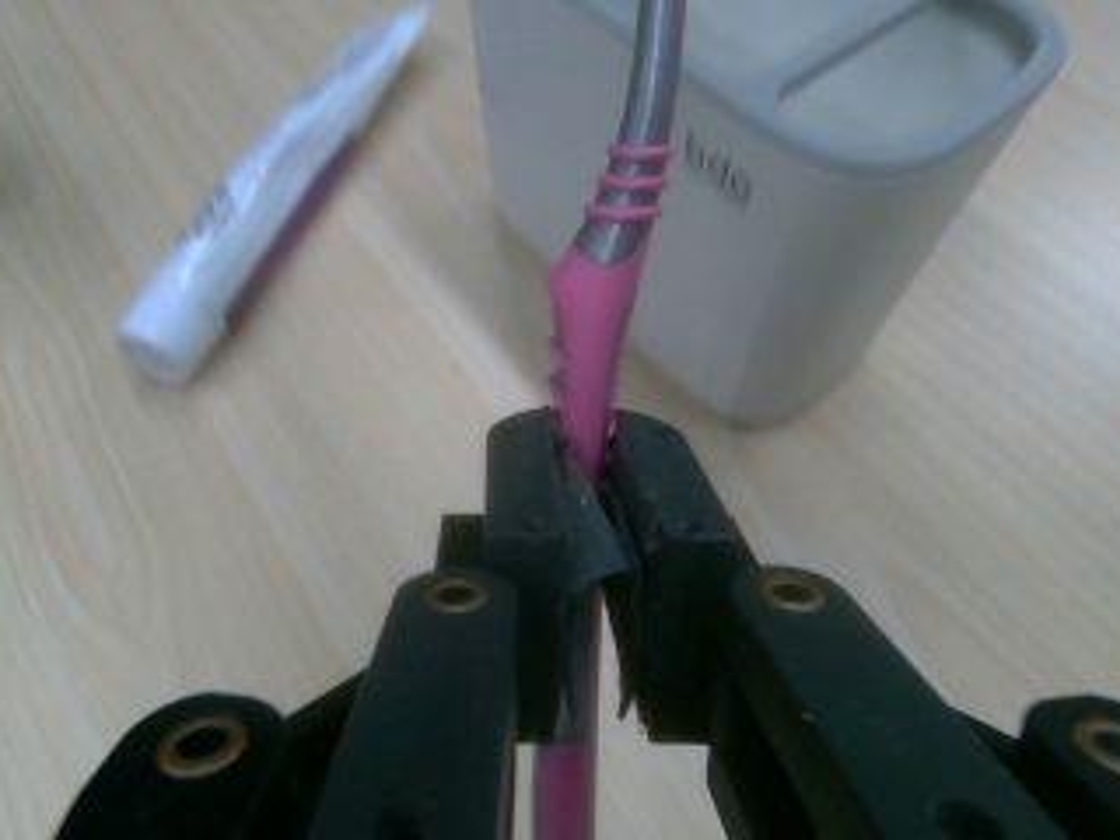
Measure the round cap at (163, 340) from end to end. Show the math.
Actual size ≈ 2.9 cm
Opposite edges: (142, 369), (192, 302)
Size in pixels = √((192 - 142)² + (369 - 302)²) = 84 px
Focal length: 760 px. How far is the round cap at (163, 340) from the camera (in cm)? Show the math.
Distance = focal length · actual size / size in pixels = 760 · 2.9 / 84 = 26.2 cm
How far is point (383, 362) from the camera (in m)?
0.268
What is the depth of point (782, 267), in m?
0.181
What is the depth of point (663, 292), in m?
0.227
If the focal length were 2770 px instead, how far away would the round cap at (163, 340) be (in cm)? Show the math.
Distance = focal length · actual size / size in pixels = 2770 · 2.9 / 84 = 95.6 cm
